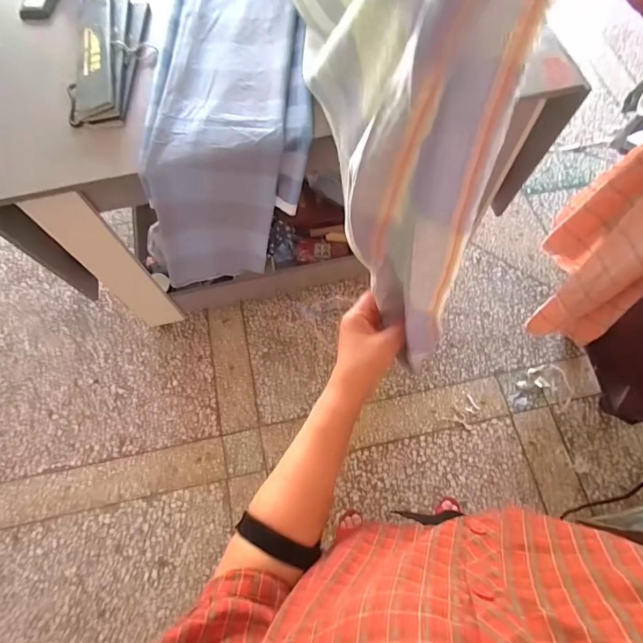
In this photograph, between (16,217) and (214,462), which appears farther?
(214,462)

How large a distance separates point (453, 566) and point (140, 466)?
1336 mm

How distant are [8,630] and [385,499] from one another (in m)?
1.215

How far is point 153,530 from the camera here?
4.182 feet

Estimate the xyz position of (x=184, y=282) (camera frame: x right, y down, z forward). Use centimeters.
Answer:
(-36.4, -10.1, 108.4)

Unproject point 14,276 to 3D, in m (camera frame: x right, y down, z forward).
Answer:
(-1.260, -0.180, 1.672)

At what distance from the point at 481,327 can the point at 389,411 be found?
485 millimetres

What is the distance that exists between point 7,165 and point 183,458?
96.2 cm

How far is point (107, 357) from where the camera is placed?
4.964 ft

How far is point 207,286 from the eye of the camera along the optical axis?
1459 millimetres

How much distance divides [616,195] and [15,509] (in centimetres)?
203.7

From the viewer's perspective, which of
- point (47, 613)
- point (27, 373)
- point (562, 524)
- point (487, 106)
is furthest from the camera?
point (27, 373)

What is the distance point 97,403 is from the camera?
1.455 meters

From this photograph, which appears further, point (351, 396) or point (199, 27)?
point (199, 27)

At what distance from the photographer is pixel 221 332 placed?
1540 millimetres

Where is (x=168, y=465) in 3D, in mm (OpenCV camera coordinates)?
(-524, 496, 1366)

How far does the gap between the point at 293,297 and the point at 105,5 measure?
966 mm

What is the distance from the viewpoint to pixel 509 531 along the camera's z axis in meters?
0.325

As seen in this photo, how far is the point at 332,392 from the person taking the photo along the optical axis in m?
0.422

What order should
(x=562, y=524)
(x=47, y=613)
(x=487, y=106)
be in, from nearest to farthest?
1. (x=487, y=106)
2. (x=562, y=524)
3. (x=47, y=613)

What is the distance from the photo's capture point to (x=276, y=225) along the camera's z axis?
145.0 cm

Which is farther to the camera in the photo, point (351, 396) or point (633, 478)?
point (633, 478)

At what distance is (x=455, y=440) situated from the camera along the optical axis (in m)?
1.366
